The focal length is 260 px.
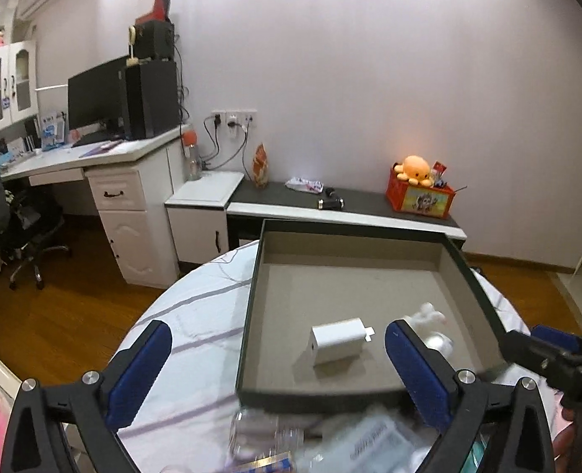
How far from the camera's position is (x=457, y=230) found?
1134mm

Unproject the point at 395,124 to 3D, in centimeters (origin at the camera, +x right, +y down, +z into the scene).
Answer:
(55.5, -59.2, 119.3)

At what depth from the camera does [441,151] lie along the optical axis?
4.063ft

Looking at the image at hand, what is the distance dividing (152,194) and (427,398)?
1.146 meters

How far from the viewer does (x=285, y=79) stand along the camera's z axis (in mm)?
1114

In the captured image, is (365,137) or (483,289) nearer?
(483,289)

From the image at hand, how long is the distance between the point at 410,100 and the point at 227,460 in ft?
4.854

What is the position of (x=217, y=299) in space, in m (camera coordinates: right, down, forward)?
(-0.087, 0.074, 0.293)

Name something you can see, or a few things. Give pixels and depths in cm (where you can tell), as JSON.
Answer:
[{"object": "clear packet", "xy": [366, 449]}, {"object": "dark box", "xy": [345, 281], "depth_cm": 33.4}, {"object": "white plug charger", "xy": [339, 340], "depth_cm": 21.4}]

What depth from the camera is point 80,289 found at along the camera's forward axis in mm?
1104

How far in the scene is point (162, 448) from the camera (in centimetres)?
13.9

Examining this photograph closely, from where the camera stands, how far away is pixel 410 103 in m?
1.121

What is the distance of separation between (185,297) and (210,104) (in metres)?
1.229

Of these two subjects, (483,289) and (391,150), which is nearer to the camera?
(483,289)

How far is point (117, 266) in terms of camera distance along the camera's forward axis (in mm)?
1309

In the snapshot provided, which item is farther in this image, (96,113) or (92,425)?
(96,113)

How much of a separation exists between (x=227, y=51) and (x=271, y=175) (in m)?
0.733

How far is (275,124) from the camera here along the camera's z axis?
49.21 inches
